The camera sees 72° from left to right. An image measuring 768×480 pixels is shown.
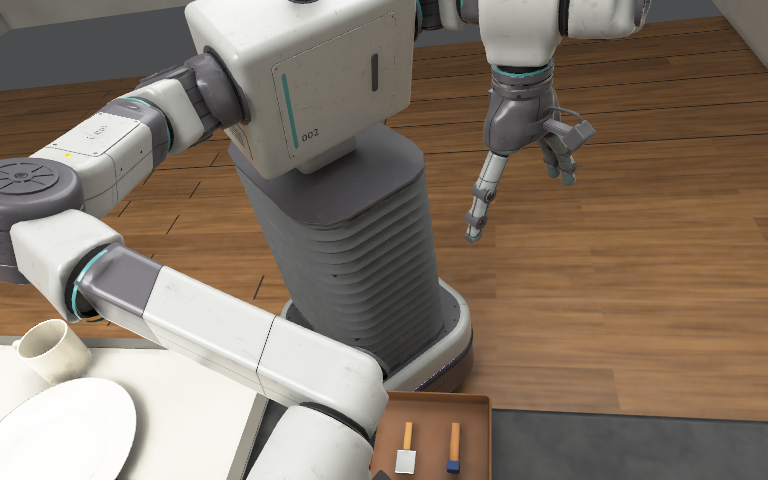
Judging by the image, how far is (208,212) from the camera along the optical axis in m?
2.475

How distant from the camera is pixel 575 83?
2.766 metres

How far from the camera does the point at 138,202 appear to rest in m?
2.641

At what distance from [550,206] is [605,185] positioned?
0.831ft

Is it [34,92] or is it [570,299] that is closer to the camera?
[570,299]

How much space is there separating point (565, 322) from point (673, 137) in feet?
3.778

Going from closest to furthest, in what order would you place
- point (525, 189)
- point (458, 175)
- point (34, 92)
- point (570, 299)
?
point (570, 299), point (525, 189), point (458, 175), point (34, 92)

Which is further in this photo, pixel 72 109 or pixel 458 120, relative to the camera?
pixel 72 109

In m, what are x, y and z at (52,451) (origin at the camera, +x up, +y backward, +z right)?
(-0.315, -0.785, -0.493)

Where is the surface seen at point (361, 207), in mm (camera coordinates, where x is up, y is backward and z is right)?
(62, -1005, -43)

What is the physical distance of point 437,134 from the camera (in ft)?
8.636

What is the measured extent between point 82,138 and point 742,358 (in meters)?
1.699

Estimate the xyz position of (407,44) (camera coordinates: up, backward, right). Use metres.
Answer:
(0.353, -0.952, 0.042)

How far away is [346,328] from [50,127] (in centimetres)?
324.4

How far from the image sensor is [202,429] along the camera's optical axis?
77.4 centimetres

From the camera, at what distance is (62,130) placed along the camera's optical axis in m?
3.425

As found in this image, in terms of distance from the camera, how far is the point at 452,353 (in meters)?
1.437

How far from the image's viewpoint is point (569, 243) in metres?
1.942

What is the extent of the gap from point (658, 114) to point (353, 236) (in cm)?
200.7

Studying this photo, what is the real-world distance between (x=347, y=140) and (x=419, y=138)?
1.571 meters

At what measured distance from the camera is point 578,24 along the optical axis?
442 millimetres

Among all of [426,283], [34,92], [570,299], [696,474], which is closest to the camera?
[696,474]

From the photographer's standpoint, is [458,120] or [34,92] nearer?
[458,120]
